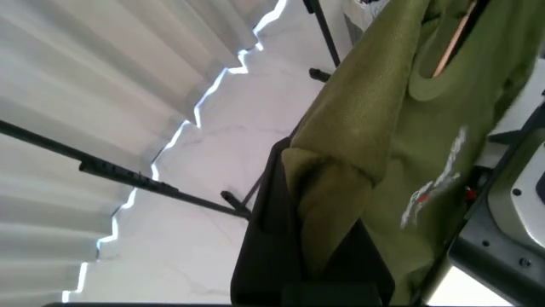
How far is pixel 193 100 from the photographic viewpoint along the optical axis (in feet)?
5.246

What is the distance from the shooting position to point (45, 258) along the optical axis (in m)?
1.338

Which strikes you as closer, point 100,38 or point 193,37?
point 100,38

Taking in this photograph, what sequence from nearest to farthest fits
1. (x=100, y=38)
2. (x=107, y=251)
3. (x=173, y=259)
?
(x=100, y=38), (x=173, y=259), (x=107, y=251)

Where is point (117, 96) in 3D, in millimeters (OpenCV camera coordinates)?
(-722, -278, 1289)

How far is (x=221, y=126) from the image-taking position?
1486 millimetres

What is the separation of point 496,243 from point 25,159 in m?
1.509

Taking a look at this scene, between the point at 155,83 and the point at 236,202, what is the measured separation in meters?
0.721

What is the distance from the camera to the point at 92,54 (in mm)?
1096

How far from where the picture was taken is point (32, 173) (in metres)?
1.171

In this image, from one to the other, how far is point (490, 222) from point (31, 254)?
1733 mm

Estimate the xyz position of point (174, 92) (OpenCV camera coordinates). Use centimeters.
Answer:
(-51.8, -34.1, 148.3)

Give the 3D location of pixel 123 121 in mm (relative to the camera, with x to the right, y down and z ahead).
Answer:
(-740, -171, 1370)

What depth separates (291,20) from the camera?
5.080 feet

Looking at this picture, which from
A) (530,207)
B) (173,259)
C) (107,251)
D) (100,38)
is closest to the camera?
(530,207)

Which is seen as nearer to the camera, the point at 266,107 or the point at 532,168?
the point at 532,168

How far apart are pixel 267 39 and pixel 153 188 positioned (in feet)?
3.808

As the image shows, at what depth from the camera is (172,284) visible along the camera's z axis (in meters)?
1.257

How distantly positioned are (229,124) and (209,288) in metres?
0.795

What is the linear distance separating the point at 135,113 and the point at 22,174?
0.525 m

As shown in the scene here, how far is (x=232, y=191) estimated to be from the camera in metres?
1.306

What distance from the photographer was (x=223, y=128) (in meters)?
1.475

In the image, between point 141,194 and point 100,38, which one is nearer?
point 100,38
